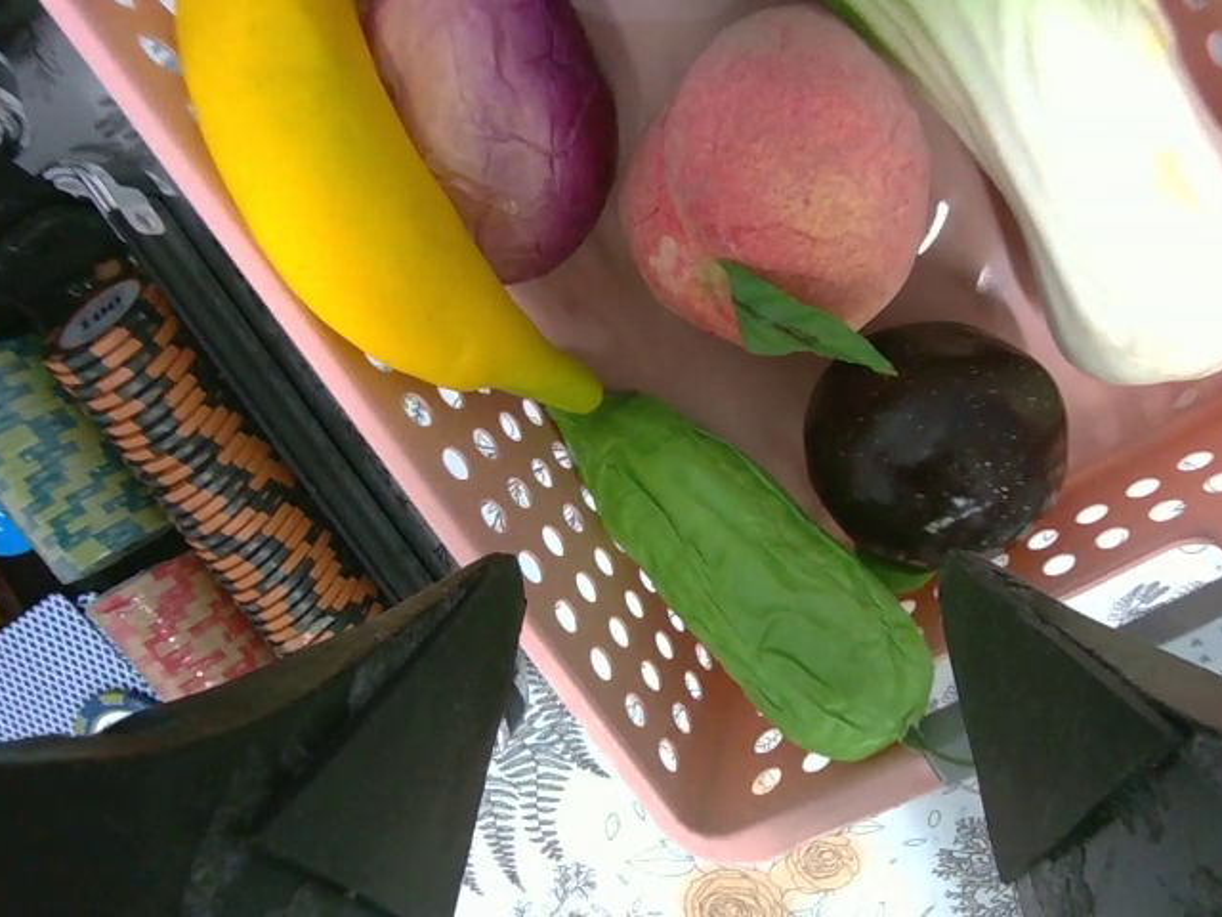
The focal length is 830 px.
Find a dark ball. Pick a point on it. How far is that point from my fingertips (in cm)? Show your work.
Where the fingertips would meet: at (728, 569), depth ≈ 14.9 cm
Dark ball: at (936, 440), depth ≈ 18.9 cm
Forward = object depth - fingertip depth = 18.9 - 14.9 = 4.0 cm
Right of the fingertips ≈ 4.7 cm
Down from the fingertips ≈ -2.5 cm
Total distance = sqrt(forward^2 + right^2 + down^2) = sqrt(4.0^2 + 4.7^2 + (-2.5)^2) = 6.7 cm
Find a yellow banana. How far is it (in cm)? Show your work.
Location: (337, 191)
Opposite edges: (279, 274), (433, 174)
Apparent size = sqrt((433 - 279)^2 + (274 - 174)^2) = 184 px
Actual size ≈ 3.6 cm
Depth = focal length * actual size / apparent size = 830 * 3.6 / 184 = 16.2 cm
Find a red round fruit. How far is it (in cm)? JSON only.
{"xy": [783, 172], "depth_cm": 16.1}
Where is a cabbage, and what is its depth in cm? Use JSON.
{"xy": [1100, 191], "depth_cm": 16.9}
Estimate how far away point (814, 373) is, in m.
0.241
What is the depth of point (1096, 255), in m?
0.175
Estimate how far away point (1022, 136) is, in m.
0.169
